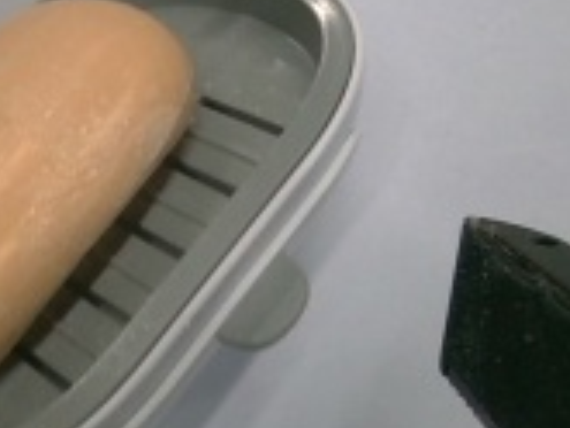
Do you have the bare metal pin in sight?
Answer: no
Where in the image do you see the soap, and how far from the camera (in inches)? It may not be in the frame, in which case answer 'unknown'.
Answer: (1, 181), 6 inches
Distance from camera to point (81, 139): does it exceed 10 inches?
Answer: no
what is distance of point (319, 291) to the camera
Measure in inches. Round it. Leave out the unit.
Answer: 8
